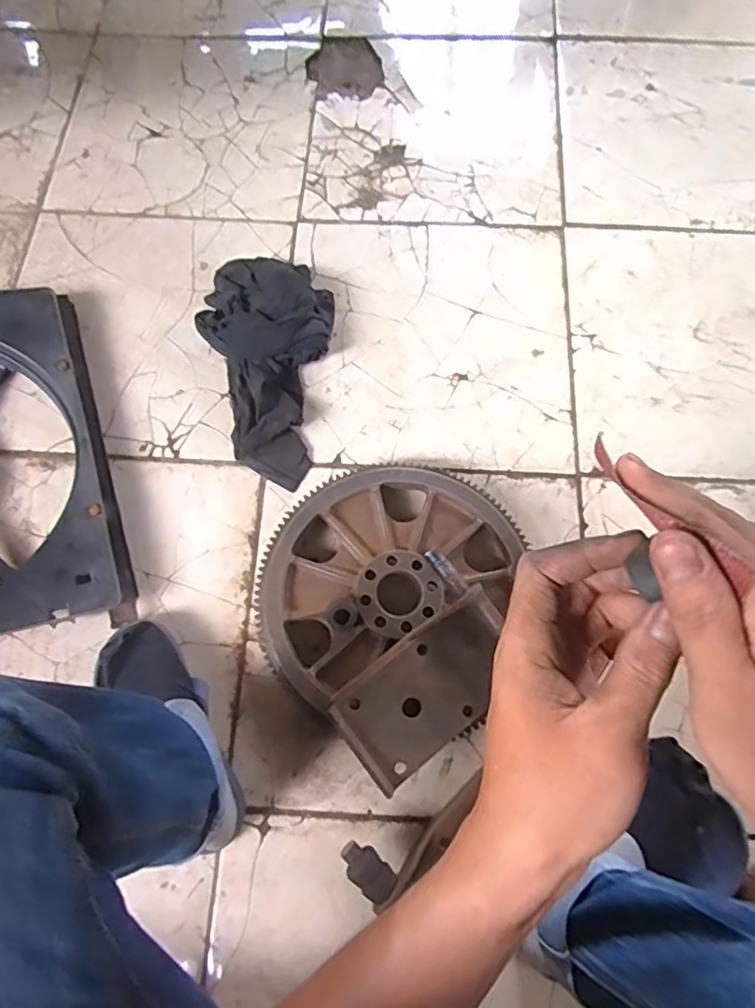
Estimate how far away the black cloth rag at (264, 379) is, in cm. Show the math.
Opposite edges: (273, 258), (240, 463)
Physical span: about 28.0 cm
Span in the image = sqrt((273 - 240)^2 + (463 - 258)^2) = 208 px
Focal length: about 590 px
Distance = focal length * physical span / span in the image = 590 * 28.0 / 208 = 79.4 cm
